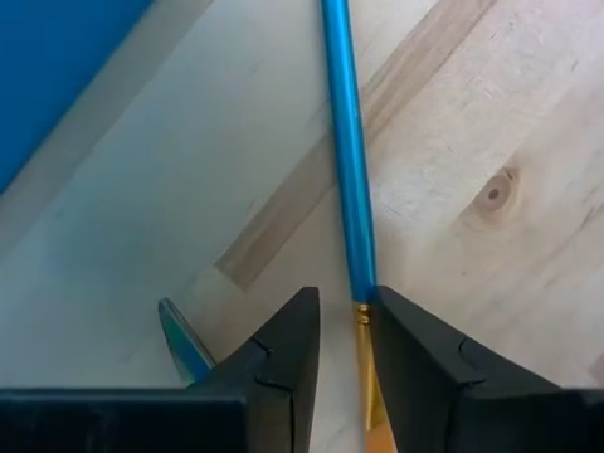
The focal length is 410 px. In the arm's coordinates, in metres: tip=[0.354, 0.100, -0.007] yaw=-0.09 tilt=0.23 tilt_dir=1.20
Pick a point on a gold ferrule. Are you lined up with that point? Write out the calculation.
Gold ferrule: pixel (363, 330)
Where the gripper would land: (344, 296)
Error right in the picture: about 0.005 m
Error up in the picture: about -0.010 m
Picture right, in the arm's axes = (cos(yaw), sin(yaw)) = (cos(-0.09), sin(-0.09)) = (0.996, -0.090)
Picture up, in the arm's axes = (-sin(yaw), cos(yaw)) = (0.090, 0.996)
Move = error right * picture right + error up * picture up = 0.005 * (0.996, -0.090) + (-0.010) * (0.090, 0.996) = (0.004, -0.010) m
Target = tip + move = (0.354, 0.100) + (0.004, -0.010) = (0.358, 0.090) m
Length of the move = sqrt(0.004^2 + (-0.010)^2) = 0.011 m
Lined up (within 0.02 m)? 0.011 < 0.02, so yes
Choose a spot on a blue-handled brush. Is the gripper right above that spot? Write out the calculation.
Blue-handled brush: pixel (342, 150)
Where the gripper would land: (344, 296)
Error right in the picture: about -0.001 m
Error up in the picture: about 0.040 m
Picture right, in the arm's axes = (cos(yaw), sin(yaw)) = (cos(-0.09), sin(-0.09)) = (0.996, -0.090)
Picture up, in the arm's axes = (-sin(yaw), cos(yaw)) = (0.090, 0.996)
Move = error right * picture right + error up * picture up = -0.001 * (0.996, -0.090) + 0.040 * (0.090, 0.996) = (0.003, 0.040) m
Target = tip + move = (0.354, 0.100) + (0.003, 0.040) = (0.357, 0.140) m
Length of the move = sqrt(0.003^2 + 0.040^2) = 0.040 m
Lined up (within 0.02 m)? 0.040 >= 0.02, so no
